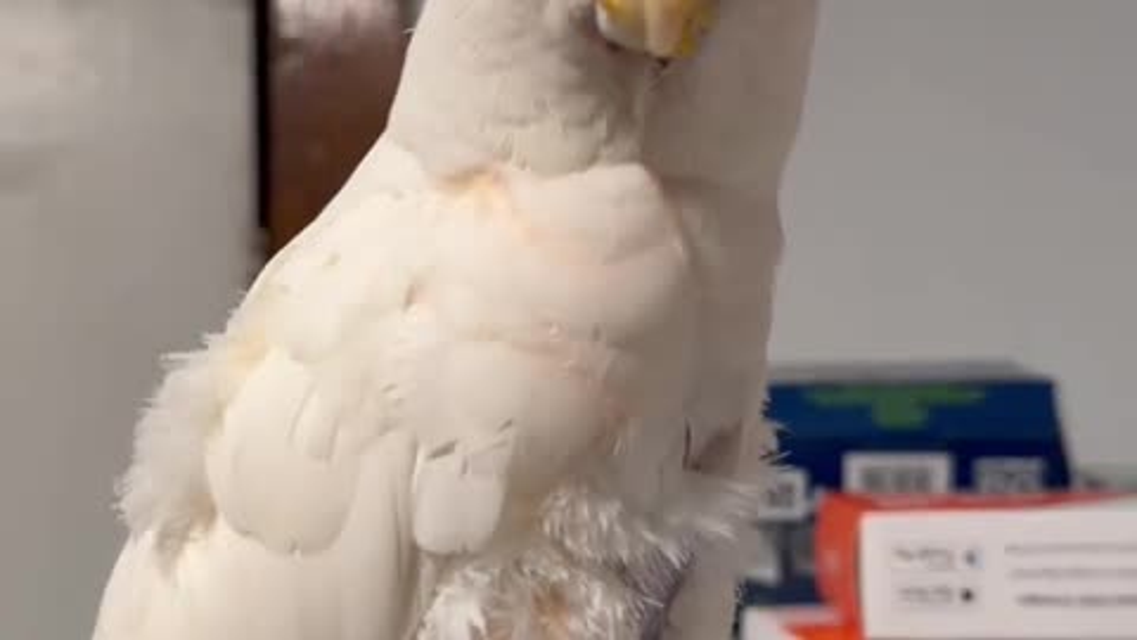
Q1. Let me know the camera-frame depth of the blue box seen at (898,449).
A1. It's about 107.4 cm away.

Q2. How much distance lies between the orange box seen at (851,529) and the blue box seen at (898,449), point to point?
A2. Best guess: 12.9 cm.

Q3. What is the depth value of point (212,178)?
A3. Approximately 113.3 cm.

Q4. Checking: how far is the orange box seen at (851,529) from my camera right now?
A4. Maybe 95.2 cm.

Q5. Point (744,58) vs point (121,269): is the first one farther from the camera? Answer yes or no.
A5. no

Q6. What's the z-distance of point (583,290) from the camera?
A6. 65.6 cm or so.

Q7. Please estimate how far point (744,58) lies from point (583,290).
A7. roughly 7.5 cm

